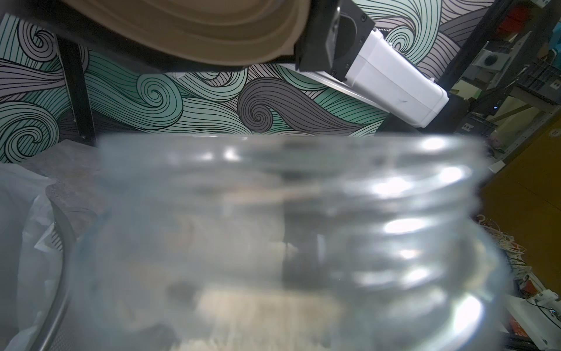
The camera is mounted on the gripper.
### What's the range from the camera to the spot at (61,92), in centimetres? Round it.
It's 57 cm away.

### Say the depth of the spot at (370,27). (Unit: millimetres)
It's 204 mm away.

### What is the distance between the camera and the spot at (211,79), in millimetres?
593 mm, roughly.

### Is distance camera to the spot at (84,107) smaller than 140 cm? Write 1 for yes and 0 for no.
1

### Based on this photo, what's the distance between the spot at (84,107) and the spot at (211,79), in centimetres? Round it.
42 cm or so.

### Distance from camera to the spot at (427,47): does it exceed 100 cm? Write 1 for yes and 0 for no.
0

